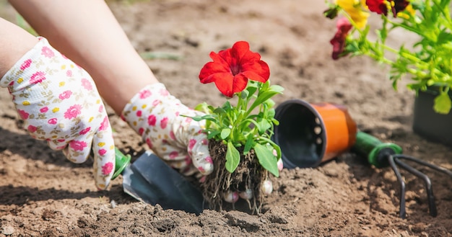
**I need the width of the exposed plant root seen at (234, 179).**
8.8 cm

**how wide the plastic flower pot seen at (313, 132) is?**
9.7 cm

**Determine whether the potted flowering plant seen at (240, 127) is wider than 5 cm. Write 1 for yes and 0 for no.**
1

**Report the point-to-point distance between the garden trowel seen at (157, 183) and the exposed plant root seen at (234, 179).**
12.1 cm

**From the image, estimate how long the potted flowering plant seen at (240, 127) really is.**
21.5 cm

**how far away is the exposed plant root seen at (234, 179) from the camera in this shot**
92.8 cm

